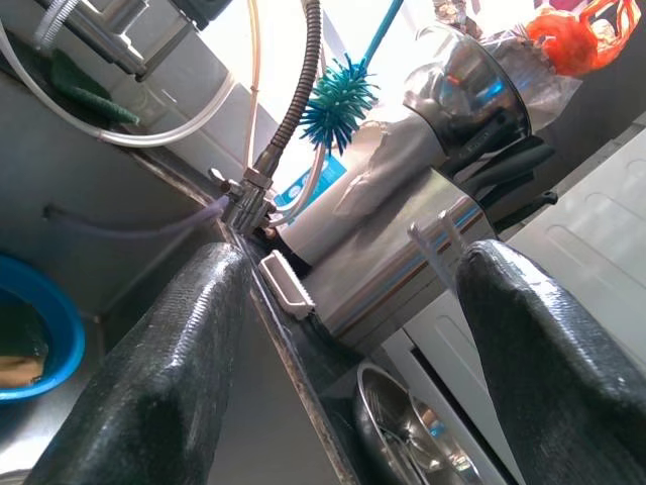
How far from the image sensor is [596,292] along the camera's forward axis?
611 mm

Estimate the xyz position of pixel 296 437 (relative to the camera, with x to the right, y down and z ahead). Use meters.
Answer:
(-0.023, 0.153, 0.315)

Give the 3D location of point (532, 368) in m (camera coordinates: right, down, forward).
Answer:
(0.036, 0.021, 0.068)

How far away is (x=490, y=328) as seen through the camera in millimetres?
84

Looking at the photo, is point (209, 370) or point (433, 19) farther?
point (433, 19)

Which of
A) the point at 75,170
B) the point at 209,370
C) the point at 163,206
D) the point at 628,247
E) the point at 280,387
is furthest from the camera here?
the point at 628,247

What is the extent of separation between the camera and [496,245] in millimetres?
93

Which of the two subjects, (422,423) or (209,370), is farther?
(422,423)

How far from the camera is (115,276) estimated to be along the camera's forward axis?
0.48 m

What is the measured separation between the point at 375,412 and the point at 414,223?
20.3 cm

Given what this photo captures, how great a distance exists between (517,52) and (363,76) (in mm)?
200

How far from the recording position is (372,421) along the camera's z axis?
1.007 ft

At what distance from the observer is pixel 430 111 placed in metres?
0.48

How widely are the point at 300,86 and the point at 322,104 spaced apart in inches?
1.19

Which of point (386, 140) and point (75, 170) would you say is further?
point (386, 140)

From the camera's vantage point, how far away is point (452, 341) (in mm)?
658

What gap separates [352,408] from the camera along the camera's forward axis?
0.34 metres

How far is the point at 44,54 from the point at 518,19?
49.9 cm

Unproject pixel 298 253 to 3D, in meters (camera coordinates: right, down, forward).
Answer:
(-0.033, 0.011, 0.492)

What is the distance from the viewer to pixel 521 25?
1.475 ft

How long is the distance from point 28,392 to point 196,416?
364mm

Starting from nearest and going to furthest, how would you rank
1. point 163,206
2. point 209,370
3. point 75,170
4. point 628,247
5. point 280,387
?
point 209,370
point 280,387
point 75,170
point 163,206
point 628,247

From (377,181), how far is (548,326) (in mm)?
410
